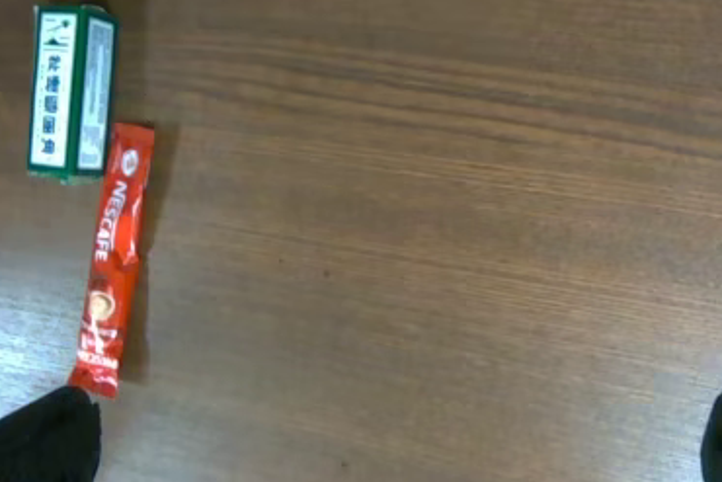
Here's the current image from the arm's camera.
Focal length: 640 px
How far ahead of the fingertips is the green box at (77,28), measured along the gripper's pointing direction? ~27.3 centimeters.
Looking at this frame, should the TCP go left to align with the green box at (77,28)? Yes.
